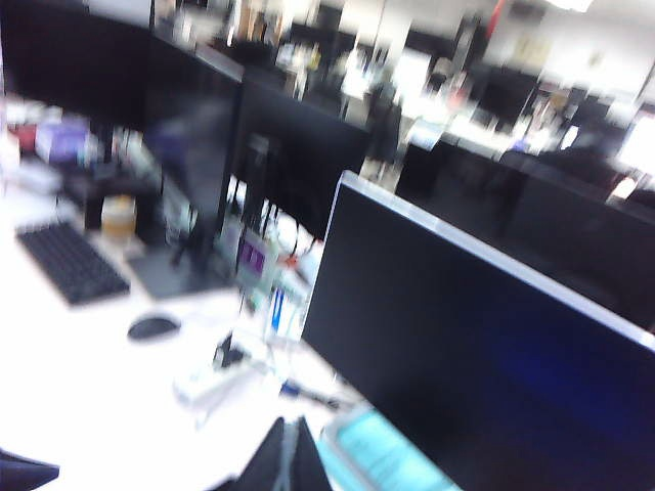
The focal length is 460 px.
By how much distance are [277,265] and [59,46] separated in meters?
0.961

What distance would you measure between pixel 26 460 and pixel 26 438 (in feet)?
1.051

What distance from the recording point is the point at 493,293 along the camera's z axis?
1.741 feet

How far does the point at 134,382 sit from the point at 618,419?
79.9 centimetres

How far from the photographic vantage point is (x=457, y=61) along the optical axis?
3.548 metres

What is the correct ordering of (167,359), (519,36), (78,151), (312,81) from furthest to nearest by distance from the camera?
1. (519,36)
2. (312,81)
3. (78,151)
4. (167,359)

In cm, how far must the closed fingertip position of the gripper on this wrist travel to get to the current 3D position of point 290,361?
97.4

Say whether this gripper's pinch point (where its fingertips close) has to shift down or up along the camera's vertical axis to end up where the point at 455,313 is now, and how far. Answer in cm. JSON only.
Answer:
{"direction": "down", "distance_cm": 4.8}

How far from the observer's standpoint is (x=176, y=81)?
3.888 feet

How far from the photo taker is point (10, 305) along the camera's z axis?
100.7 cm

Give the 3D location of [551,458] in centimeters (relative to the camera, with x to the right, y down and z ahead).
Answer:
(24.0, 23.7, 51.6)

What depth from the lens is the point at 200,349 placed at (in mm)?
1017

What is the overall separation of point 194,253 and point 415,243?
88.2 cm

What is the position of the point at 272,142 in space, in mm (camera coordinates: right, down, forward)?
(-145, -243, 1116)

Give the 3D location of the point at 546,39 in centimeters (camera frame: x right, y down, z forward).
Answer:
(180.6, -173.9, 397.2)

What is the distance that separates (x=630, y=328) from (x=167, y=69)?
3.925 ft

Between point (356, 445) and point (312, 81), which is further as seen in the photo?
point (312, 81)

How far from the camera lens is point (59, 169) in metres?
1.552

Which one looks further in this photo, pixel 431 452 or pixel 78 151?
pixel 78 151

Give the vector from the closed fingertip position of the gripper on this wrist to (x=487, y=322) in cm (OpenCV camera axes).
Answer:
(18.9, 5.5, 44.8)

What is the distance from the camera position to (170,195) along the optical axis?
140.6 centimetres

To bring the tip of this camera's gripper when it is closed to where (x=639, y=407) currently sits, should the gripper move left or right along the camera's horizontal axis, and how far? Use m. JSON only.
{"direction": "right", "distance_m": 0.299}

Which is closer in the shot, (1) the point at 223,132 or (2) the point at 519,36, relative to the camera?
(1) the point at 223,132

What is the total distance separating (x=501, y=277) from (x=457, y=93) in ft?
10.258

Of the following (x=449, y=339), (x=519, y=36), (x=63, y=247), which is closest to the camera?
(x=449, y=339)

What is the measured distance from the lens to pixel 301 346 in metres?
1.082

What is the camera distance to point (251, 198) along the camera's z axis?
119.1 centimetres
